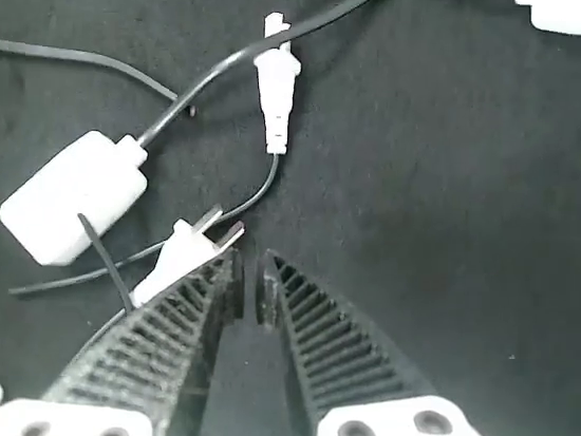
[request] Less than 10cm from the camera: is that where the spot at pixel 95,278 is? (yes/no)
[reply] no
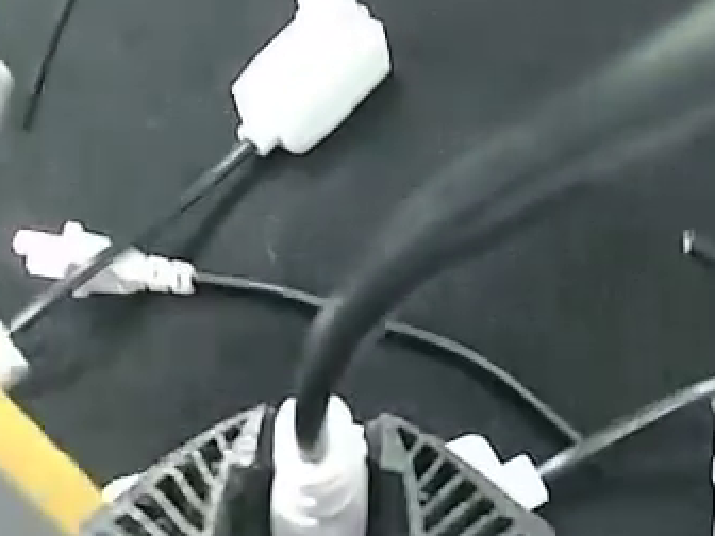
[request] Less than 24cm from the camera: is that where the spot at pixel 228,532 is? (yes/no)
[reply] yes
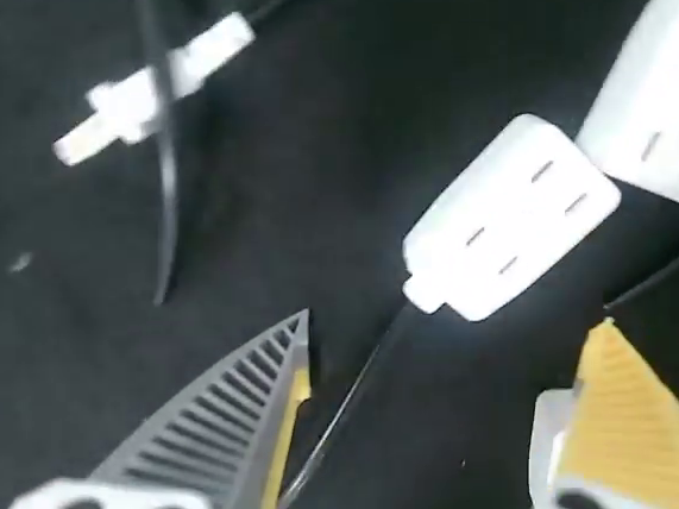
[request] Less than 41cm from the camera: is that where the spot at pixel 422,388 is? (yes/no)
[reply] yes
